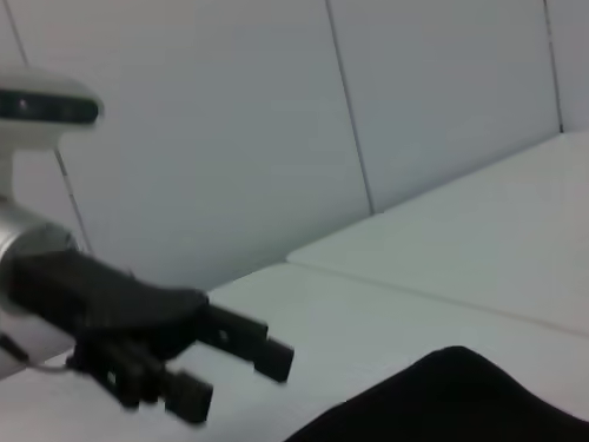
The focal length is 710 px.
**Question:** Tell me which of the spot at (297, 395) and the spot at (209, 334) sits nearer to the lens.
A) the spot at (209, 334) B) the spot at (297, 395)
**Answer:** A) the spot at (209, 334)

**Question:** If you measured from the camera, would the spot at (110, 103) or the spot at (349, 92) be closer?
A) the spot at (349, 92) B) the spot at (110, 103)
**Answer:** B) the spot at (110, 103)

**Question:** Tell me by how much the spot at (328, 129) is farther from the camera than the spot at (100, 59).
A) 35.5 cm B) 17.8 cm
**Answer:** B) 17.8 cm

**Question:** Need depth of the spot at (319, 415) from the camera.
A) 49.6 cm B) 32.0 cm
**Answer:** A) 49.6 cm

